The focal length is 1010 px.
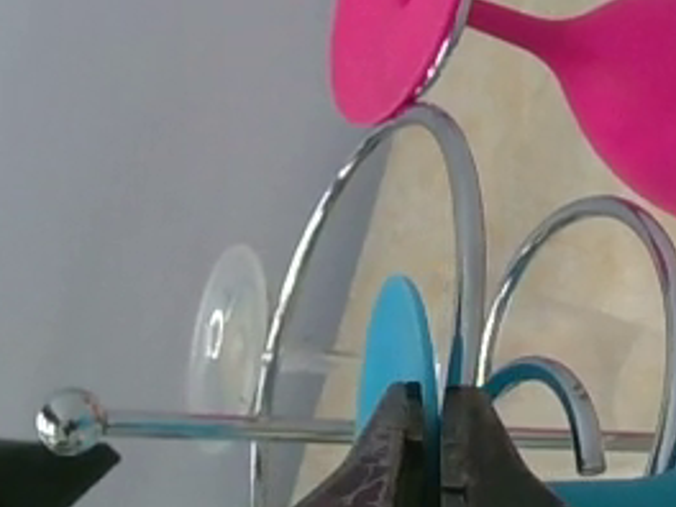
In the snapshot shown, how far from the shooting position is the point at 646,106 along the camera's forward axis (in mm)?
275

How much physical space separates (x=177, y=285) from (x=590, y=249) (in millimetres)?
407

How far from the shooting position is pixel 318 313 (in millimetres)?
879

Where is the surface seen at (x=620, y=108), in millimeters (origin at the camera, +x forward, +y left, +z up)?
(277, -80, 41)

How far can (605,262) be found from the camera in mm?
530

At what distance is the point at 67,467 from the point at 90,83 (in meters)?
0.356

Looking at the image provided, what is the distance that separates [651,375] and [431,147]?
0.968 feet

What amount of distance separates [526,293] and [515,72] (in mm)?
148

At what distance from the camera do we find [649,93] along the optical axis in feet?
0.898

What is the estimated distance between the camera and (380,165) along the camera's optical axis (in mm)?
810

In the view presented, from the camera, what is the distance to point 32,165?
78.1 cm

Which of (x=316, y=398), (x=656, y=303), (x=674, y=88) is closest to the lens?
(x=674, y=88)

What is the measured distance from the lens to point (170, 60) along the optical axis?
0.788 meters

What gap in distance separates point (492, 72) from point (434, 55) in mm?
445

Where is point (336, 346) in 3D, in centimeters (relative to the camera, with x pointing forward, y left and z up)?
(83.5, -0.1, -7.7)

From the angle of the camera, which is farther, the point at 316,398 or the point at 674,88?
the point at 316,398

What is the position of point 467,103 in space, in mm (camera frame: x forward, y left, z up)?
(694, -91, 104)

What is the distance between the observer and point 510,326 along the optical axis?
603 mm

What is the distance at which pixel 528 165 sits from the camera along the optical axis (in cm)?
61.3

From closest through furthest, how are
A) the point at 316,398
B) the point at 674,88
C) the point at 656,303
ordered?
1. the point at 674,88
2. the point at 656,303
3. the point at 316,398

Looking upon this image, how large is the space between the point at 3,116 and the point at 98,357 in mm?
207

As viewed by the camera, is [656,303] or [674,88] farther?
[656,303]
